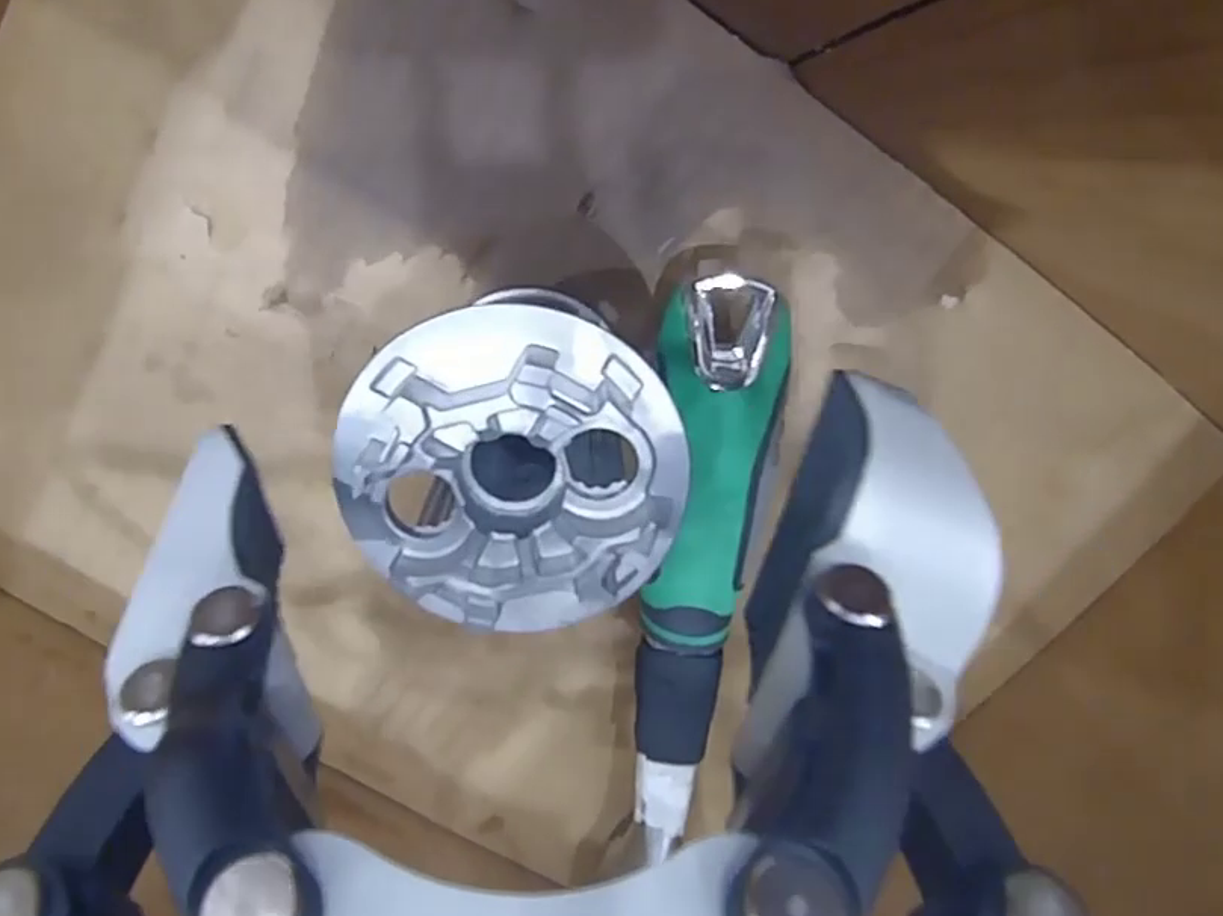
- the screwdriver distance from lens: 15 centimetres
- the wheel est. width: 6 centimetres
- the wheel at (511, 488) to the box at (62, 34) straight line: 14 centimetres
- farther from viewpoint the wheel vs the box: the box
